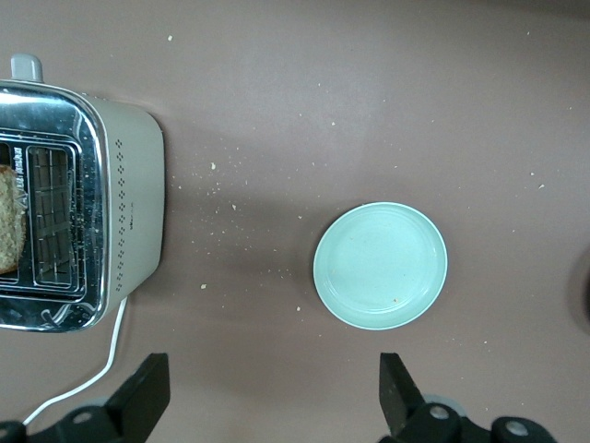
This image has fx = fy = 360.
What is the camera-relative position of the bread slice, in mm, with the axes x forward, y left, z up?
(343, 278, 18)
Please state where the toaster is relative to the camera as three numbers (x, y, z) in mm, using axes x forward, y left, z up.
(328, 199, 64)
